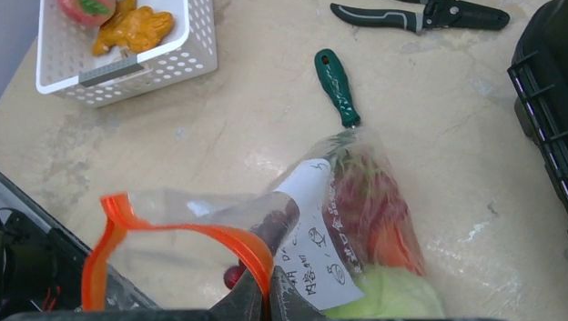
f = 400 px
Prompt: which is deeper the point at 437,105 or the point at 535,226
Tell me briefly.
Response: The point at 437,105 is the farther one.

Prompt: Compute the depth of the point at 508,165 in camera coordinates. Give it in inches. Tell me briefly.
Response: I'd estimate 14.0 inches.

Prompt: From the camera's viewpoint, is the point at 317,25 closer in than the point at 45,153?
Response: Yep.

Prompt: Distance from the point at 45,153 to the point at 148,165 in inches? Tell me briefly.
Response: Close to 7.2 inches.

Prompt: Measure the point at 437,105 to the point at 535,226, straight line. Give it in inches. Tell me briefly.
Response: That's roughly 5.4 inches.

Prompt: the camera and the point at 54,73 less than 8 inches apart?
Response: Nope.

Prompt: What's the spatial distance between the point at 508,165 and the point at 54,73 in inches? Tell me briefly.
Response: 20.0 inches or so.

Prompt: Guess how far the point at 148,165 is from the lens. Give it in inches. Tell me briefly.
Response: It's 18.9 inches away.

